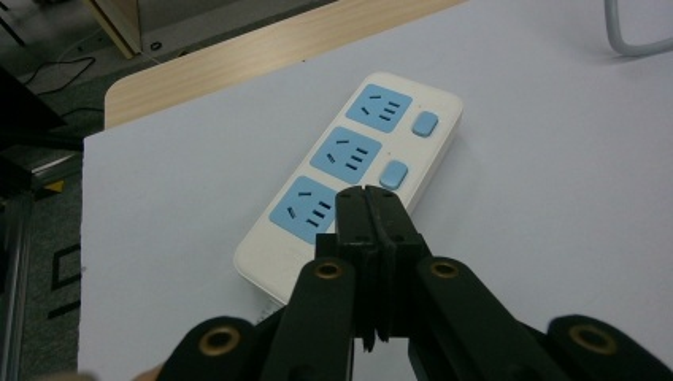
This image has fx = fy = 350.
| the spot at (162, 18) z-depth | 63 in |
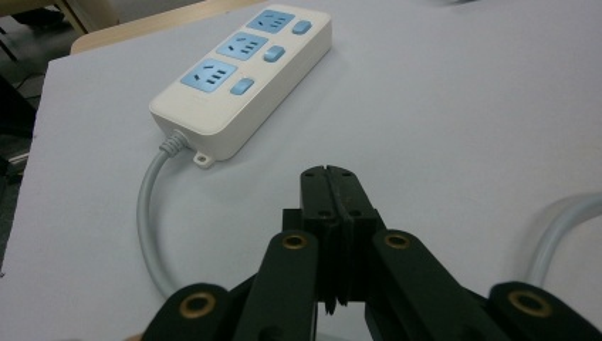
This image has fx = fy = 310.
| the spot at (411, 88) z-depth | 10 in |
